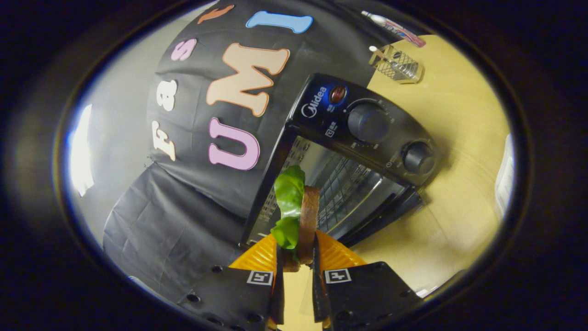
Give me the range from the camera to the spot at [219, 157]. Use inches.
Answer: 29.7 in
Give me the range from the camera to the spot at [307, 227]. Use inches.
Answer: 4.2 in
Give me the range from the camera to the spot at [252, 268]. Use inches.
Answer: 2.7 in
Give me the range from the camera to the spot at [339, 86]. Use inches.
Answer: 3.7 in
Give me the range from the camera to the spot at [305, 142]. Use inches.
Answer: 5.3 in
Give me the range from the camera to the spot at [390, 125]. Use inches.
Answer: 4.0 in
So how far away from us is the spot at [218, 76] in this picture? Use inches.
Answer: 18.2 in
